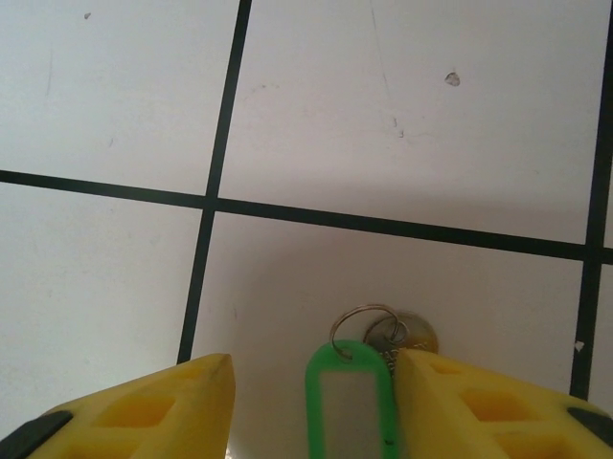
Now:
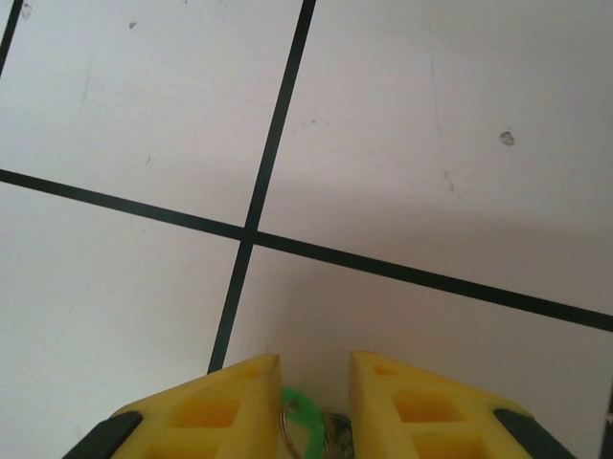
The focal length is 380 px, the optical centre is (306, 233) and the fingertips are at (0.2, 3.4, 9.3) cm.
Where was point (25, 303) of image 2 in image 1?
[7, 291]
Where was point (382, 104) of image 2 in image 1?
[328, 62]
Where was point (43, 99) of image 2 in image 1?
[10, 96]
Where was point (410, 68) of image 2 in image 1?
[352, 23]
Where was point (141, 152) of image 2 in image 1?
[104, 135]
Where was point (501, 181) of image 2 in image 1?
[450, 121]
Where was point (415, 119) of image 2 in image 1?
[360, 71]
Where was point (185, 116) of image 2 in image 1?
[142, 96]
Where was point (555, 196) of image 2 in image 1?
[504, 130]
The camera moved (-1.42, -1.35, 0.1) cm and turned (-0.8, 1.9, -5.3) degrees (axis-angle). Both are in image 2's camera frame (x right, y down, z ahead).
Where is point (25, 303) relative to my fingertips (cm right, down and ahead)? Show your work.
Same point in image 1: (7, 291)
Lens distortion: small
With the camera's turn undone = (7, 291) rotated by (0.8, -1.9, 5.3) degrees = (-17, 258)
Shift in y = 258 - 303 = -45 px
Pixels from centre = 258 - 233 = 25 px
Depth = (focal length * move down - pixels from centre * move ahead) / shift = (380 * (-1.35) - 25 * 0.1) / (-45) = (-513 - 2.5) / (-45) = -515.5 / (-45) = 11.5 cm
Right of the camera = (x - centre x) * depth / focal length = (25 - 306) * 11.5 / 380 = -8.5 cm
Down from the camera = (y - centre y) * depth / focal length = (303 - 233) * 11.5 / 380 = 2.1 cm
Offset = (right, down, depth) - fingertips = (-8.5, 2.1, 11.5) - (0.2, 3.4, 9.3) = (-8.7, -1.3, 2.2) cm
Is that point where the fingertips would close? no
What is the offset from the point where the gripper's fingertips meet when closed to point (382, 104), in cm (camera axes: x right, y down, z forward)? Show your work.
Same point in image 1: (328, 62)
Lens distortion: small
With the camera's turn undone = (328, 62) rotated by (0.8, -1.9, 5.3) degrees = (331, 58)
Shift in x = 331 - 382 = -51 px
Pixels from centre = 331 - 306 = 25 px
Depth = (focal length * move right - pixels from centre * move ahead) / shift = (380 * (-1.42) - 25 * 0.1) / (-51) = (-539.6 - 2.5) / (-51) = -542.1 / (-51) = 10.6 cm
Right of the camera = (x - centre x) * depth / focal length = (382 - 306) * 10.6 / 380 = 2.1 cm
Down from the camera = (y - centre y) * depth / focal length = (104 - 233) * 10.6 / 380 = -3.6 cm
Offset = (right, down, depth) - fingertips = (2.1, -3.6, 10.6) - (0.2, 3.4, 9.3) = (1.9, -7.0, 1.3) cm
Is that point where the fingertips would close? no
